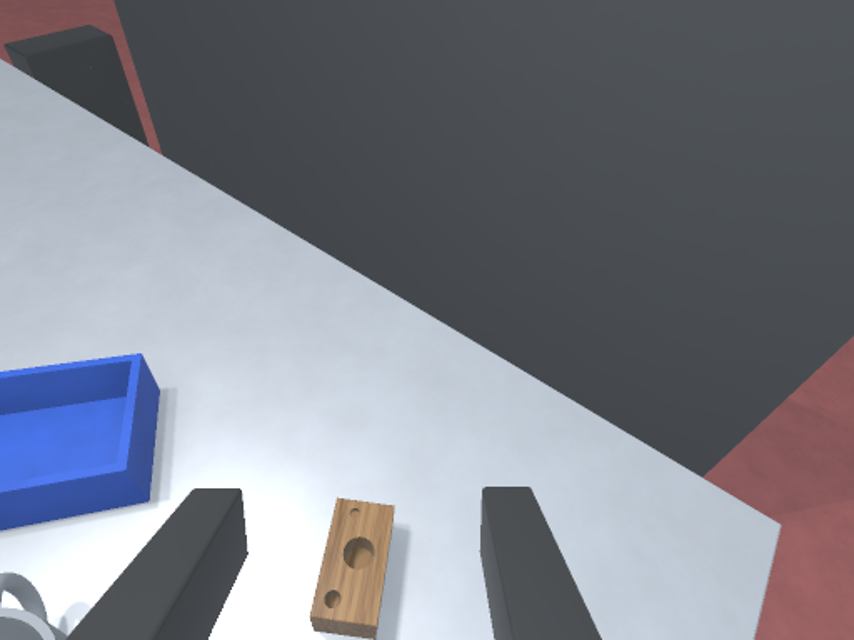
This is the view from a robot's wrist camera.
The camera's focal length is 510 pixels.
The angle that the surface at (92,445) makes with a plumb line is 90 degrees.
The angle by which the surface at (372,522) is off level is 0 degrees.
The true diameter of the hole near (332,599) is 11 mm.
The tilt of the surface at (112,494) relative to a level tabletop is 90 degrees.
